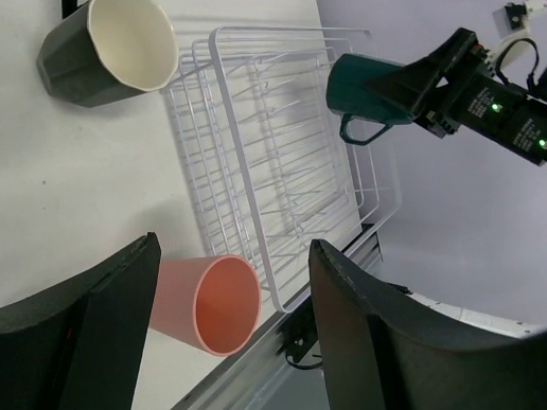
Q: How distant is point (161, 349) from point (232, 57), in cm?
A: The vector from point (232, 57) to point (161, 349) has a length of 39 centimeters.
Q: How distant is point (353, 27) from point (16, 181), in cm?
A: The vector from point (16, 181) to point (353, 27) has a length of 67 centimeters.
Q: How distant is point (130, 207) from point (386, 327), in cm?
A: The vector from point (386, 327) to point (130, 207) has a length of 40 centimeters.
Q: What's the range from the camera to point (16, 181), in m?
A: The distance between the lens and point (16, 181) is 0.34 meters.
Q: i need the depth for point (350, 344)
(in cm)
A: Measured from the camera, point (350, 344) is 9 centimeters away.
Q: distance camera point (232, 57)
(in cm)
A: The range from the camera to point (232, 57) is 57 centimeters.
